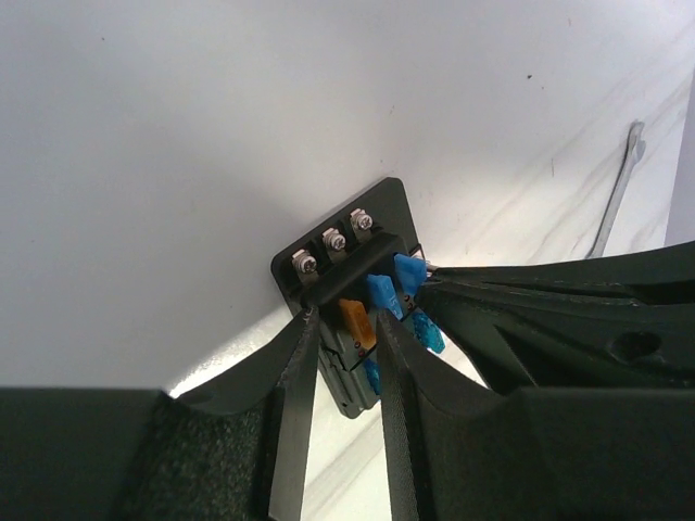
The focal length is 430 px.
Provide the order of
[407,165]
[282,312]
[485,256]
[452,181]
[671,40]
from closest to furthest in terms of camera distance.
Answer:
[282,312] < [407,165] < [452,181] < [485,256] < [671,40]

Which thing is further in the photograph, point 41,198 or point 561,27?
point 561,27

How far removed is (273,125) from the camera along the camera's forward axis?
0.465ft

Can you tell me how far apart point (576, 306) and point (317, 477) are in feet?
0.431

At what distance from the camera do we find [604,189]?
13.85 inches

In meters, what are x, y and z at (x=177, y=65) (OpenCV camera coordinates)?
(-0.048, -0.056, 0.119)

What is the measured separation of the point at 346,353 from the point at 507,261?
0.150 metres

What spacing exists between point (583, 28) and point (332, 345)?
275 mm

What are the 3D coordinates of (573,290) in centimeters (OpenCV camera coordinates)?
(6.4, 0.8, 12.0)

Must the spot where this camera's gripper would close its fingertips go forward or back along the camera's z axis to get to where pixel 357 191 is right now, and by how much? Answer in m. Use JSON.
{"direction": "forward", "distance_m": 0.022}

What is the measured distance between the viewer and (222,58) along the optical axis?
12.7 centimetres

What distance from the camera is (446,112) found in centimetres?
20.0

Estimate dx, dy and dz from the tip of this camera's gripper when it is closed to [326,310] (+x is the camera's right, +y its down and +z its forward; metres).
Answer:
(-0.001, -0.001, -0.002)

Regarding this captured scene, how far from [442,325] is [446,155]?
0.315 feet

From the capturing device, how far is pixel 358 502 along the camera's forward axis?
0.207 metres

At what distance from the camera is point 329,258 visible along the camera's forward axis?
159 mm

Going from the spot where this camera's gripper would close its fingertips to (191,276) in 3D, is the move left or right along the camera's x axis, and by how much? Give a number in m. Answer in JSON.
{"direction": "left", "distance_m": 0.042}

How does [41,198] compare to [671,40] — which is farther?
[671,40]

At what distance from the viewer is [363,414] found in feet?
0.648

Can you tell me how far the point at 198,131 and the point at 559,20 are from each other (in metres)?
0.242

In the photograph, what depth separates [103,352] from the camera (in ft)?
0.391

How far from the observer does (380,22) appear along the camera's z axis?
16.4cm

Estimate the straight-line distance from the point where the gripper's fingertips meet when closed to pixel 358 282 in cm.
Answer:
1.5

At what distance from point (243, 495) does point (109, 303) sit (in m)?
0.080

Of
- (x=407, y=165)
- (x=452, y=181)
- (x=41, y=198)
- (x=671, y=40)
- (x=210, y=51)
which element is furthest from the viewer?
(x=671, y=40)

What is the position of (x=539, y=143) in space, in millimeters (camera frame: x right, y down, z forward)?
(120, -74, 264)

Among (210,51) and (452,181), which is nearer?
(210,51)
